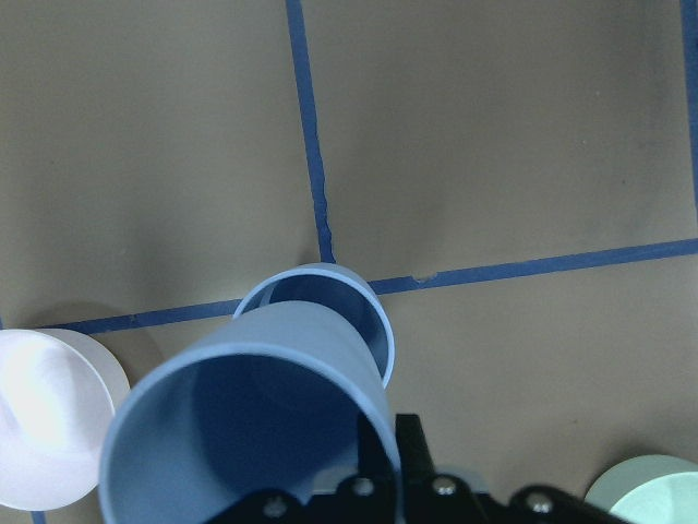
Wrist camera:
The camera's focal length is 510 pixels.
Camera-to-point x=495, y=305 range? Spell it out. Thirty-three centimetres.
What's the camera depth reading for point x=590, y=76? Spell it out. Thirty-one centimetres.
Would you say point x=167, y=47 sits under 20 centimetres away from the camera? No.
